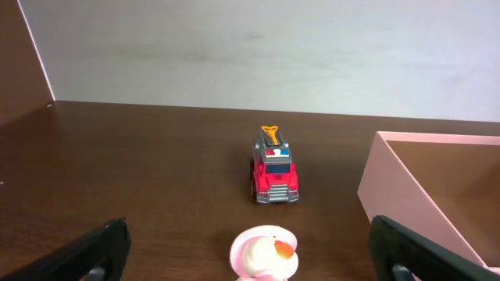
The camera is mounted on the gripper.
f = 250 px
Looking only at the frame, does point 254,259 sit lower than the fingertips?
yes
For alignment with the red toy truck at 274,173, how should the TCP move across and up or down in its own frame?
right by 0.032 m and down by 0.114 m
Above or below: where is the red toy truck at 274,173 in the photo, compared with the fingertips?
above
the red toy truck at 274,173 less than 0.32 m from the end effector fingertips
yes
